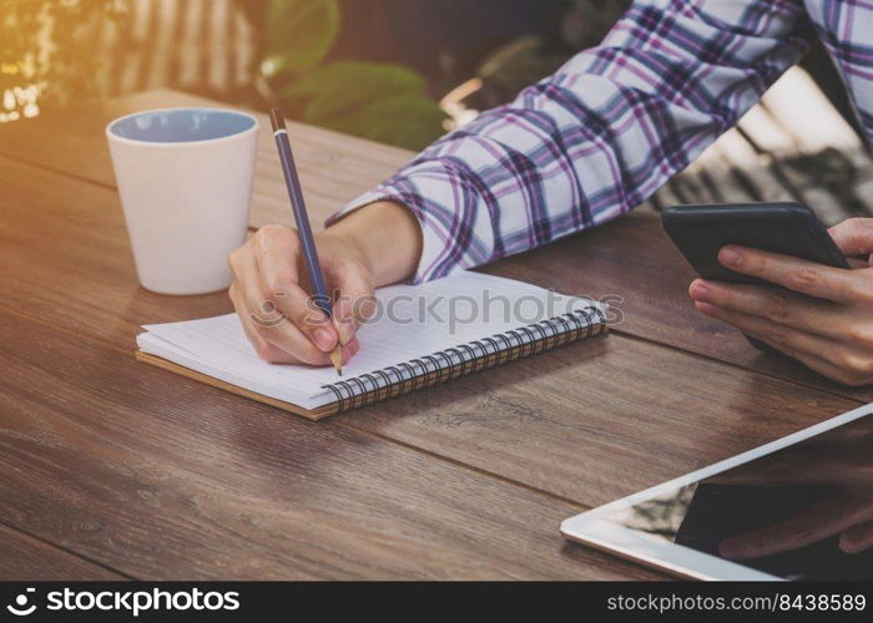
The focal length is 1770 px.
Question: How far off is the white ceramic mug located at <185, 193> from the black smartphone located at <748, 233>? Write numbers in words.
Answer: Thirty-two centimetres

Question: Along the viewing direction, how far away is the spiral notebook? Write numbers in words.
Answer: Ninety-four centimetres

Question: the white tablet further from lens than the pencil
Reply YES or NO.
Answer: NO

